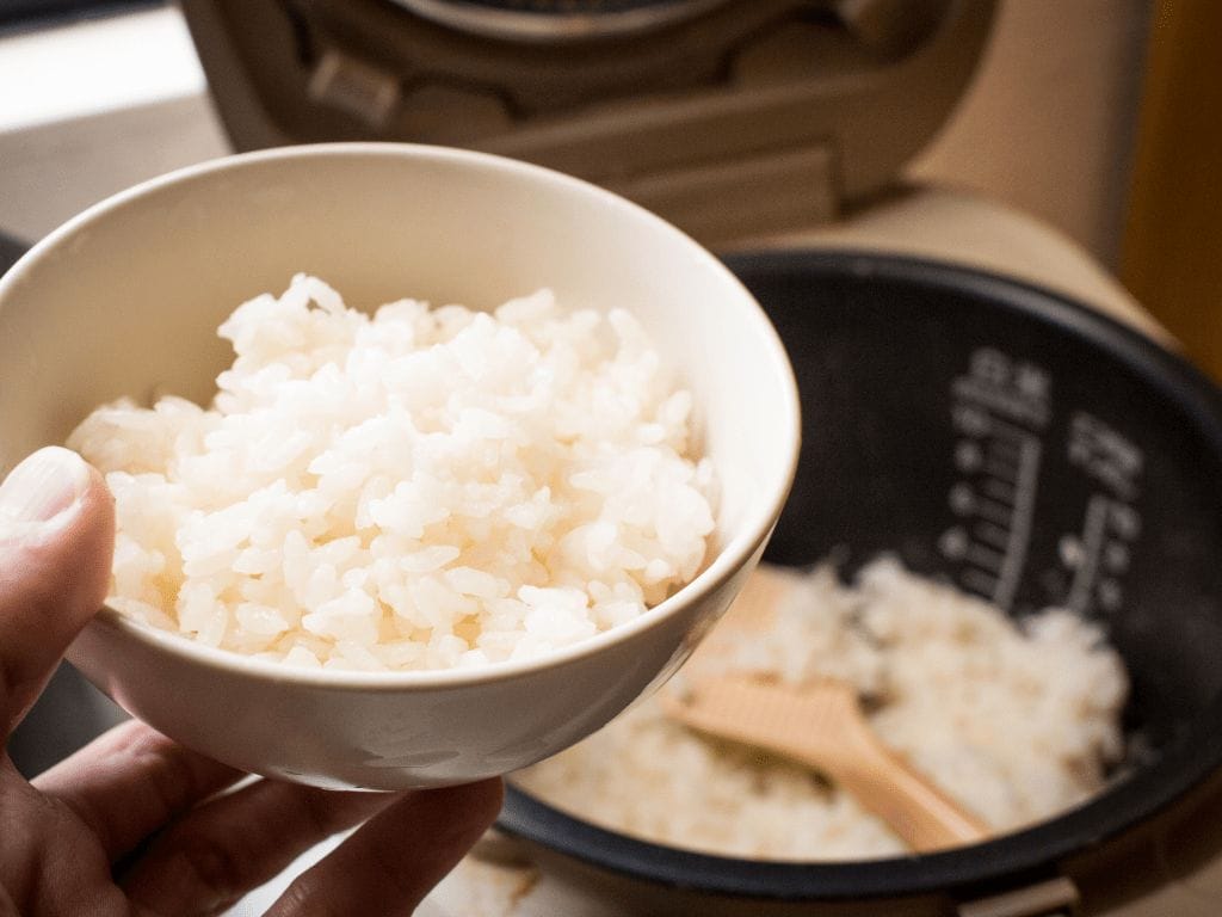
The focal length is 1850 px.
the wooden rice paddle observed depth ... 24 inches
